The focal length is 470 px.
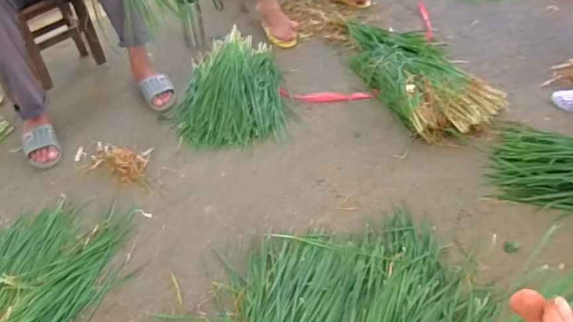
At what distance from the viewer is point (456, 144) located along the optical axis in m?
1.313

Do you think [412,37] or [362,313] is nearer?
[362,313]

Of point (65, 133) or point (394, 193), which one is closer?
point (394, 193)

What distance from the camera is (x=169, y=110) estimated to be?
1.453 m

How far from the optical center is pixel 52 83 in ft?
5.061

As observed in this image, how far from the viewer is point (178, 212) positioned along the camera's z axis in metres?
1.169

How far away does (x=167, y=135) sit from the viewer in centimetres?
137.1

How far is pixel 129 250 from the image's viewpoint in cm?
109.1

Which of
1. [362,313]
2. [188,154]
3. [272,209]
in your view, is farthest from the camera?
[188,154]

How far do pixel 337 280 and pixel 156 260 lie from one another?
0.409 metres

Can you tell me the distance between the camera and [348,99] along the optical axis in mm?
1470

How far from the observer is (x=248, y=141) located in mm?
1347

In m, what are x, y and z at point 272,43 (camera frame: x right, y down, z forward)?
(-0.056, -0.445, 1.750)

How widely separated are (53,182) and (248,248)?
0.591m

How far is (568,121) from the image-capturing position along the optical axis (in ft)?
4.558

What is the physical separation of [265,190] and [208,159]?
0.198 metres

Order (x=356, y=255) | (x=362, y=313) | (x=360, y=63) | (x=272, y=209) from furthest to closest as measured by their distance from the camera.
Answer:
1. (x=360, y=63)
2. (x=272, y=209)
3. (x=356, y=255)
4. (x=362, y=313)

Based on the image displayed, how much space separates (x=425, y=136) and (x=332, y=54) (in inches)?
20.73

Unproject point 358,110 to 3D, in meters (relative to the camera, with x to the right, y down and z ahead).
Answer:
(0.214, -0.153, 1.430)

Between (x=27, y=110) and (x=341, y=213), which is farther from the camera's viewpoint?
(x=27, y=110)

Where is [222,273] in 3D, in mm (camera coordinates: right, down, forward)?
(-144, 248, 1045)

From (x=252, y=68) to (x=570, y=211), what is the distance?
0.927 meters

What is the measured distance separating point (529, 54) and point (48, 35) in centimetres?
165.3
